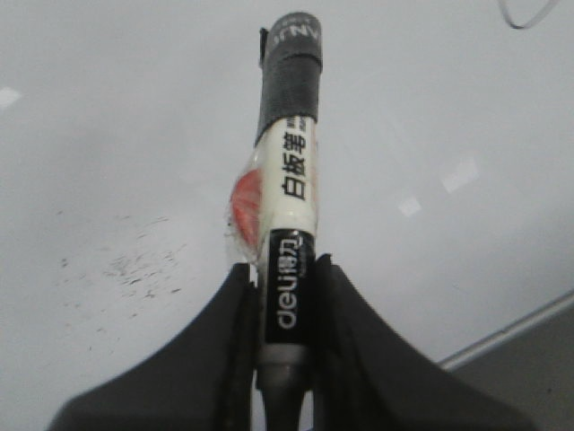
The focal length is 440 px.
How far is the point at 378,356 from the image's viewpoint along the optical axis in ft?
0.252

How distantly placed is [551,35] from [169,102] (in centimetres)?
26.2

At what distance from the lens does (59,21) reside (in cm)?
24.9

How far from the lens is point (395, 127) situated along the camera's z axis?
1.039 feet

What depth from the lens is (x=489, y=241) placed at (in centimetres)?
37.7

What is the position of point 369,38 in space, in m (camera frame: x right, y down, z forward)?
(0.052, -0.101, 0.285)

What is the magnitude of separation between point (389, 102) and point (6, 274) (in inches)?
11.64

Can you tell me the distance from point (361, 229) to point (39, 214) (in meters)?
0.232

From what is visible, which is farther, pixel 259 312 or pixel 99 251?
pixel 99 251

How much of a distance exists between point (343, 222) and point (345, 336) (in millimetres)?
260

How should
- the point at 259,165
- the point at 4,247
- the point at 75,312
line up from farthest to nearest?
the point at 75,312 → the point at 4,247 → the point at 259,165

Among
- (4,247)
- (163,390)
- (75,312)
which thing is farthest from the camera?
(75,312)

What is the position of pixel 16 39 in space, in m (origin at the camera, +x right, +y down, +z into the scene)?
(-0.152, -0.087, 0.249)

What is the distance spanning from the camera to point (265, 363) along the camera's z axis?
108 millimetres

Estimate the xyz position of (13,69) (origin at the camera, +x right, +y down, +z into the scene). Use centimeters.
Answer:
(-15.8, -7.3, 25.6)

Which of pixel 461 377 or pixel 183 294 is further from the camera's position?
pixel 461 377

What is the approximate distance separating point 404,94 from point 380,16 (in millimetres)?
56

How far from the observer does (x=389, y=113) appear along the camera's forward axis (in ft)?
1.021

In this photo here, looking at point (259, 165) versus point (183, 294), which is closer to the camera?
point (259, 165)

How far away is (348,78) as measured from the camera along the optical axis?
0.967ft

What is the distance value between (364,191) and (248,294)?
239 mm

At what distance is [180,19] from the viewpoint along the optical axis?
0.854 feet

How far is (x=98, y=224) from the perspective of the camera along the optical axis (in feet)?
1.012
